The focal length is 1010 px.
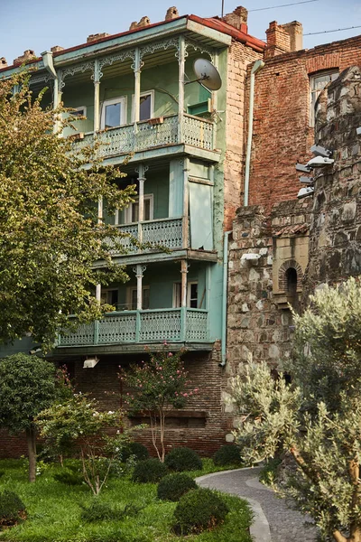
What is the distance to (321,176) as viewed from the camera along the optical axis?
731 inches

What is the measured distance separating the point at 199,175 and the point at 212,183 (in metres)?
0.47

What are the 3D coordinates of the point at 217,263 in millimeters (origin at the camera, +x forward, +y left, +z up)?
(28656, -1039, 218)

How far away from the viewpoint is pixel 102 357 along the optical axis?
30.3 metres

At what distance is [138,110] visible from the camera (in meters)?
29.8

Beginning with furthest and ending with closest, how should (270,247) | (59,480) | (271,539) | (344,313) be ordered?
(270,247) → (59,480) → (271,539) → (344,313)

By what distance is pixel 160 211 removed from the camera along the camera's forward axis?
99.8 feet

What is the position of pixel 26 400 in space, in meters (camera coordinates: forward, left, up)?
(24.22, 3.70, -3.11)

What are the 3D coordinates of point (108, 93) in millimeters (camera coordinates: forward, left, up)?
(32375, 2304, 5695)

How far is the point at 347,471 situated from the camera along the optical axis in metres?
11.3

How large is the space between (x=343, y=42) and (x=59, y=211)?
34.7ft

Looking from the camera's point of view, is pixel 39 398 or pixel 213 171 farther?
pixel 213 171

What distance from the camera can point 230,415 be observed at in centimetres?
2742

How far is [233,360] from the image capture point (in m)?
27.8

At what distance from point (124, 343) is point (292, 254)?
5.73 m

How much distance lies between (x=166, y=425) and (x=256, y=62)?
1086cm

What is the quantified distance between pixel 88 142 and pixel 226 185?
4.83 metres

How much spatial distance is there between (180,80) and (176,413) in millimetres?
9391

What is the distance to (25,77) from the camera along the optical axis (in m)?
25.7

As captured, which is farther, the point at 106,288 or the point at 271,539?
the point at 106,288

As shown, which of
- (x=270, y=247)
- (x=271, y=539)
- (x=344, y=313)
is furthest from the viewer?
(x=270, y=247)

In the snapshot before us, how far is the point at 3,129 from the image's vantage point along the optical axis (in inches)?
893

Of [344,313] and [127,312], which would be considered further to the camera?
[127,312]
